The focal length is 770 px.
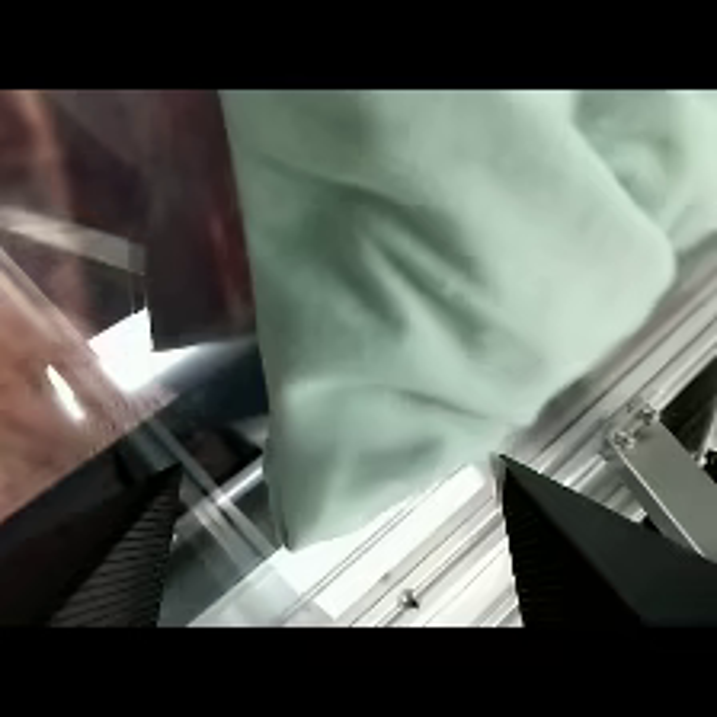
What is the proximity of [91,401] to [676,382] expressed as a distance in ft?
1.070

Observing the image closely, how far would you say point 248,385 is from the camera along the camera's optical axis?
0.821 ft

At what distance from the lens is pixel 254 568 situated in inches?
11.17

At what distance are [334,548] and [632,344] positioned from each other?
20.7 cm

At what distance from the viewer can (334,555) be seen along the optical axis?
1.012 feet

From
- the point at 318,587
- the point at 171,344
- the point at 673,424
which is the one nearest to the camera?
the point at 171,344

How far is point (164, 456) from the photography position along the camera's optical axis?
24.3 cm

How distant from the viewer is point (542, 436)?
38.5 centimetres

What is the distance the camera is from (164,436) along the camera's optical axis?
9.42 inches

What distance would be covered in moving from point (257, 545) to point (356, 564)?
5.6 centimetres

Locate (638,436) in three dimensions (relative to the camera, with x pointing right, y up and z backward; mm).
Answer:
(154, -33, -390)

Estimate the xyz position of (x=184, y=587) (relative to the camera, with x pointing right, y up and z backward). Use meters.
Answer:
(-0.051, -0.074, -0.263)

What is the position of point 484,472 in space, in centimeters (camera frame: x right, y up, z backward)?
(6.9, -4.7, -35.5)

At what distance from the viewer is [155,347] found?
0.216 metres

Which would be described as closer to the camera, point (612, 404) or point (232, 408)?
point (232, 408)

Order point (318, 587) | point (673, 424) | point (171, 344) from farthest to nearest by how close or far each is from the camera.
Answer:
point (673, 424), point (318, 587), point (171, 344)

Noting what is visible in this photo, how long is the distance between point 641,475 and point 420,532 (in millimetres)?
117

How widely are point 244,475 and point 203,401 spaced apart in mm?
38

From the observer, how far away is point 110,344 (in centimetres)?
20.5

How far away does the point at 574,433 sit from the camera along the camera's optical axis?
1.288 ft

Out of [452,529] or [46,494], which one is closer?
[46,494]

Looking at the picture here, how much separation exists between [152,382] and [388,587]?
17.7 centimetres
